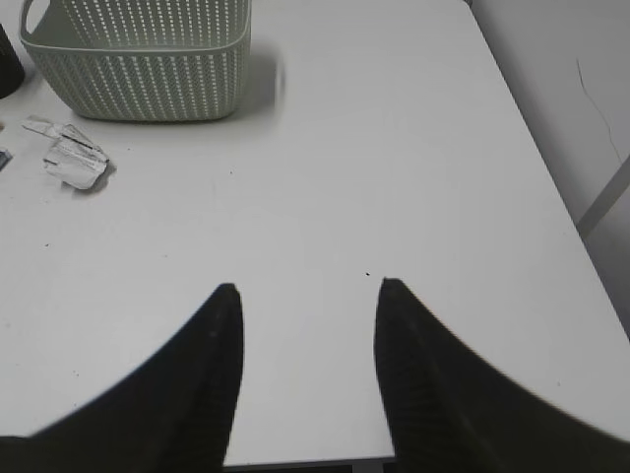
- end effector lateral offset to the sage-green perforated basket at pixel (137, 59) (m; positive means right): -0.145
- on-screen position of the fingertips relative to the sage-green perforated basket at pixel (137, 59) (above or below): below
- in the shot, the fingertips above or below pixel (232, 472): above
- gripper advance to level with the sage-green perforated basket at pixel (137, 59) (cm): 34.5
